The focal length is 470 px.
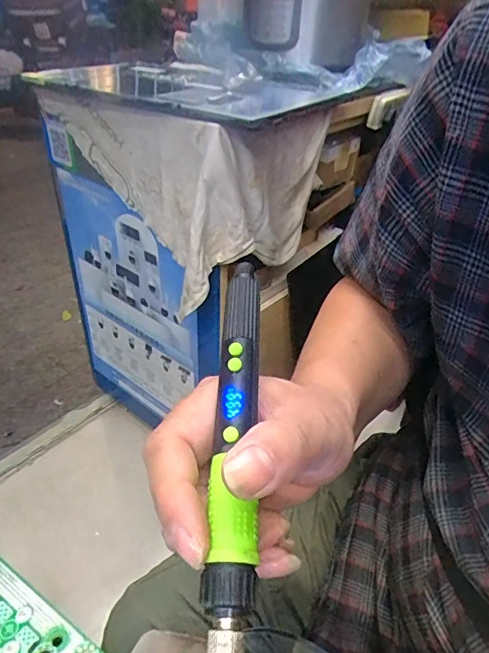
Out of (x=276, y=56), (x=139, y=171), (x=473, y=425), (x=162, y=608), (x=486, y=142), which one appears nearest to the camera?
(x=486, y=142)

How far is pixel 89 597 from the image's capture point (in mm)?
1013

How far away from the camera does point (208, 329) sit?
3.207 ft

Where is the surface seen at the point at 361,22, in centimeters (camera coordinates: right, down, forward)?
(26.8, -69.4, 107.8)

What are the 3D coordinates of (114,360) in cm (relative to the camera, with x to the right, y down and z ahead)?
(-37.5, 9.7, 136.0)

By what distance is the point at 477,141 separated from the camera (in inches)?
10.19

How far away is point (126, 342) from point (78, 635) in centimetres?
108.2

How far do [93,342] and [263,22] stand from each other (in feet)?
3.101

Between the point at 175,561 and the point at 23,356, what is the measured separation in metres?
1.738

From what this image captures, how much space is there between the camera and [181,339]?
1040 millimetres

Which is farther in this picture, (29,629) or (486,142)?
(486,142)

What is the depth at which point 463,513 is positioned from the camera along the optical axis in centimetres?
31.8

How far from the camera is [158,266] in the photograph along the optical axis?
988mm

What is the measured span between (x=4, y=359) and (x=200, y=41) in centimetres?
146.2

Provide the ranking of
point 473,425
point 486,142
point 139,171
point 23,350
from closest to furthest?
point 486,142, point 473,425, point 139,171, point 23,350

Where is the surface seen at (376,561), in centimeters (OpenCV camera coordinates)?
(12.2, 21.7, 43.7)

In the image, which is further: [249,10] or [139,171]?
[249,10]

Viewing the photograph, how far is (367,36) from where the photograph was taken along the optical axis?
3.622ft

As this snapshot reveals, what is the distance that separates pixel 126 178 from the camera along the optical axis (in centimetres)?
93.6

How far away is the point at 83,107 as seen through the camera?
945 mm

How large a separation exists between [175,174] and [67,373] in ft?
4.415
